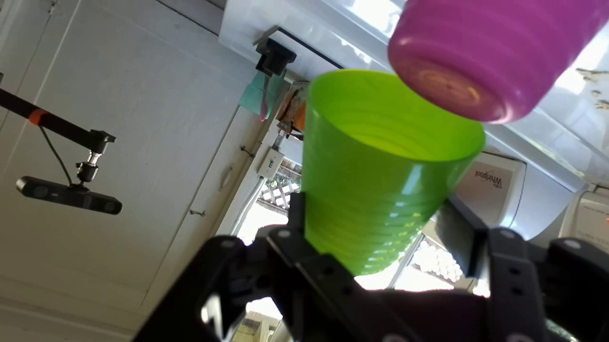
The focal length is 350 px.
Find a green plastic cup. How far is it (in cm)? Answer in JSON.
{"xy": [381, 180], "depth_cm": 12.5}
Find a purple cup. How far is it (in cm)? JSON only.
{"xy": [480, 61], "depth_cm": 10.8}
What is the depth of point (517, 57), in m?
0.106
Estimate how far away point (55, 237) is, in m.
1.302
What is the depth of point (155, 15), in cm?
120.2
